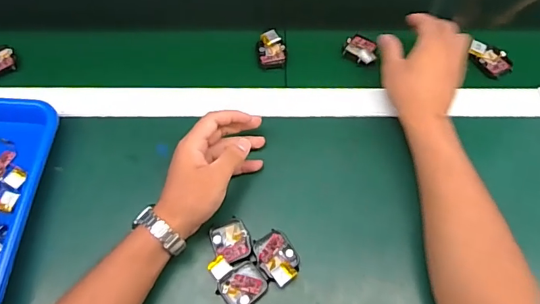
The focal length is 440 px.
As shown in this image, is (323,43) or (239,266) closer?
(239,266)

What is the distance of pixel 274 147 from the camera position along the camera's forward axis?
0.506 m

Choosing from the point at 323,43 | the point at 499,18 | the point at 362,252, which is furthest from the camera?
the point at 499,18

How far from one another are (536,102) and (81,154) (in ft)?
1.782

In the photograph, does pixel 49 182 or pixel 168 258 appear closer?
pixel 168 258

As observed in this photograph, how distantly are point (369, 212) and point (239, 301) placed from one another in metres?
0.164

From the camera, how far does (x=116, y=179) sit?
0.504m

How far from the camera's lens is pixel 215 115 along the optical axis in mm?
449

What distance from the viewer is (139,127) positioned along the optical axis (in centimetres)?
52.4

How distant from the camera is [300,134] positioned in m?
0.509

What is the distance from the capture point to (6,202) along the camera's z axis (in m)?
0.471

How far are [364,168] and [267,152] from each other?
4.34 inches

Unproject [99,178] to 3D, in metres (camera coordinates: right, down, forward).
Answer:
(-0.192, 0.030, 0.501)

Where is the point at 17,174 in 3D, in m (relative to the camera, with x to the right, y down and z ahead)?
(-0.272, 0.024, 0.478)

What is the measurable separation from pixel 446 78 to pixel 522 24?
47.54 inches

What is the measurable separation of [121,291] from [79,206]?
0.134 meters

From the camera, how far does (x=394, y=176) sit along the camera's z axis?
47.9 centimetres

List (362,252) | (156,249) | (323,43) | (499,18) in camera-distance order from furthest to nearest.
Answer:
(499,18), (323,43), (362,252), (156,249)

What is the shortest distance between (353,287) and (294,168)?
5.53 inches

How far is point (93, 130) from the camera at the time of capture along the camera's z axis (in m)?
0.516

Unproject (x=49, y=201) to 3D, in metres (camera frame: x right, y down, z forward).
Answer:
(-0.240, 0.054, 0.483)

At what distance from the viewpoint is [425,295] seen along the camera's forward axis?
43.2 cm
